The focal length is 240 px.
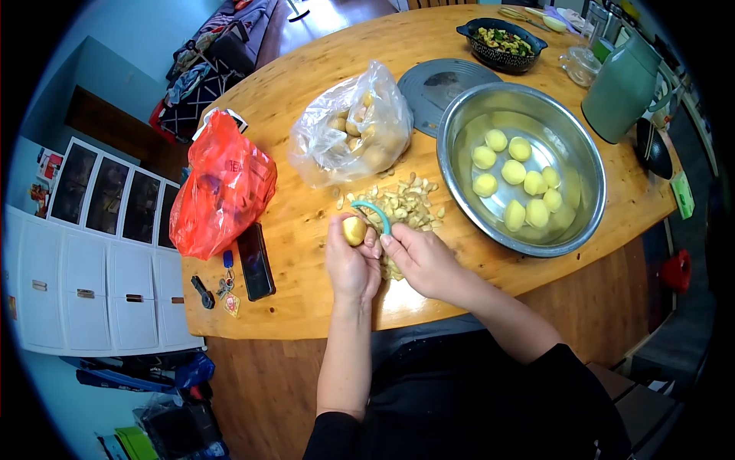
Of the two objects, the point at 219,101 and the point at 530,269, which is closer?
the point at 530,269

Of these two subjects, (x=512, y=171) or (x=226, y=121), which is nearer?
(x=512, y=171)

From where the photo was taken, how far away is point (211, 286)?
21.14 inches

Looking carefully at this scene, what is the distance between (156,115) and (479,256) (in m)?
3.298

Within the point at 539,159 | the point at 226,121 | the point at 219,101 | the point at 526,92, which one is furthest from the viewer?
the point at 219,101

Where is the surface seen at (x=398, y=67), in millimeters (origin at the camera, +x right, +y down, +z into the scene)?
(85, -437, 487)

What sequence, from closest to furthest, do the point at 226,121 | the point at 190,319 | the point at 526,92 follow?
the point at 526,92 → the point at 226,121 → the point at 190,319

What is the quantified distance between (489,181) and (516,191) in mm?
69

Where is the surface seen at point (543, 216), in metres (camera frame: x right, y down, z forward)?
(0.295, -0.035, 0.307)

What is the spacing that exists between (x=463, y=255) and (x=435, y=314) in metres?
0.111

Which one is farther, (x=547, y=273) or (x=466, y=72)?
(x=466, y=72)

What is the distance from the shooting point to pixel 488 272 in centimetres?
36.1

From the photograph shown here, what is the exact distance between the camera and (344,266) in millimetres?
320

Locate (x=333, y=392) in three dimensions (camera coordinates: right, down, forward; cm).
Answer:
(-5.5, 26.6, 34.0)

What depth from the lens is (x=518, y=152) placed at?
333 mm

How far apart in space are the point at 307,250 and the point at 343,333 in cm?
19.6

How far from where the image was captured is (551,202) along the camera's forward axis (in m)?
0.306

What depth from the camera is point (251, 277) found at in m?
0.483

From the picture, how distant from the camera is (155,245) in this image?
130.4 cm

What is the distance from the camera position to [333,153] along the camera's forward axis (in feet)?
1.401

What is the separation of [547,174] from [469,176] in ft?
0.500

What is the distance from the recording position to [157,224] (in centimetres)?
138.7

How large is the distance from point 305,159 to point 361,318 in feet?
0.851
